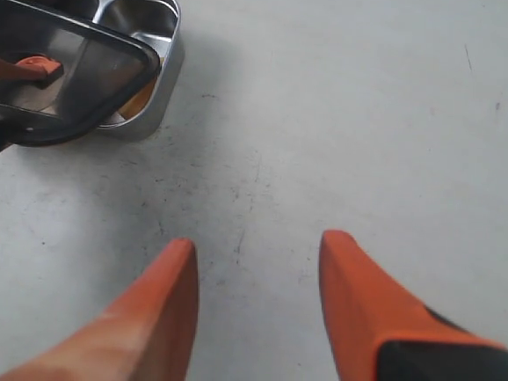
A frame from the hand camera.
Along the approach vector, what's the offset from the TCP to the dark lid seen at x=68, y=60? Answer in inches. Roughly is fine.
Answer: 11 in or so.
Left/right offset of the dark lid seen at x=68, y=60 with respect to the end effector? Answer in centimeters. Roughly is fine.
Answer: 16 cm to the left, more or less.
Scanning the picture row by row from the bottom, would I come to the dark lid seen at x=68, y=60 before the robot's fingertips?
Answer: No.
